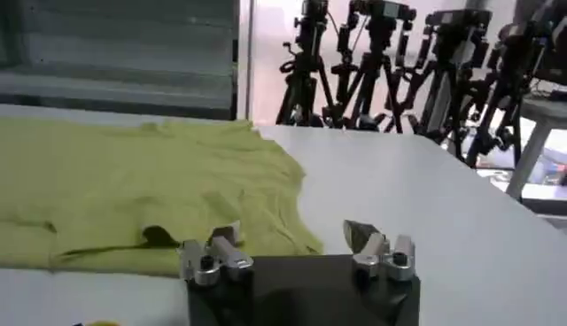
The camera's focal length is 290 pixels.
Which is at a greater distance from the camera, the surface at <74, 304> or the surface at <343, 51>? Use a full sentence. Between the surface at <343, 51> and the surface at <74, 304>, the one that lies farther from the camera is the surface at <343, 51>.
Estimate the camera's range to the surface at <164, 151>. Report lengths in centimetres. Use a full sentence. The camera depth at the surface at <164, 151> is 40.9 cm.
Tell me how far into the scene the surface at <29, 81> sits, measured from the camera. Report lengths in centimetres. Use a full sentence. The distance from the camera to the surface at <29, 81> comes out to 97.2 cm.
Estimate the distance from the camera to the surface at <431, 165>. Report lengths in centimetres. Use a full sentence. The range from the camera to the surface at <431, 165> is 46.2 cm.
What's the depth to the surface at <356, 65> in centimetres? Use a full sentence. In camera coordinates, the surface at <356, 65> has a depth of 107.7 cm.
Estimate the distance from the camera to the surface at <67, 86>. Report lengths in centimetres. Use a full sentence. From the viewpoint of this photo, the surface at <67, 86> is 95.4 cm away.
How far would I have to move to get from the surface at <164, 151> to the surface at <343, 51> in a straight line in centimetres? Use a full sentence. The estimated distance from the surface at <343, 51> to the surface at <164, 151> is 83.8 cm.
